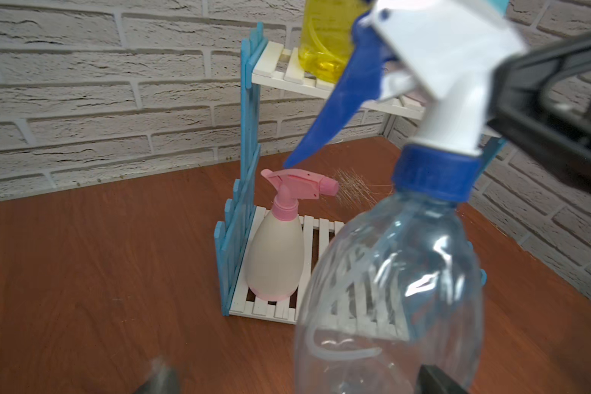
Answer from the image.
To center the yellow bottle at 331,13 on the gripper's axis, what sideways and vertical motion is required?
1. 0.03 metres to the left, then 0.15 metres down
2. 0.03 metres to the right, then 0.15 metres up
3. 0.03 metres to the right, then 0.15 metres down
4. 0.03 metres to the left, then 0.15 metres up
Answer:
2
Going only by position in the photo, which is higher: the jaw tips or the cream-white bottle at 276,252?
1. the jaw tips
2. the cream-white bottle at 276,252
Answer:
2
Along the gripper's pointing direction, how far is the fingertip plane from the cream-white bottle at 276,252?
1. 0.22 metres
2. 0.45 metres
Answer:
1
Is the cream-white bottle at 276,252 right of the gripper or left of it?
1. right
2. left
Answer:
2
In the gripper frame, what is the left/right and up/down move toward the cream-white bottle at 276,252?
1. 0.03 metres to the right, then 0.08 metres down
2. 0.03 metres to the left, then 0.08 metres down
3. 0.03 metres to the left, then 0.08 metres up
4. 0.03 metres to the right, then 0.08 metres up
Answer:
2
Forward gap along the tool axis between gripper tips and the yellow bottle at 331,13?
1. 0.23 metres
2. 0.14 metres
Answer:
1
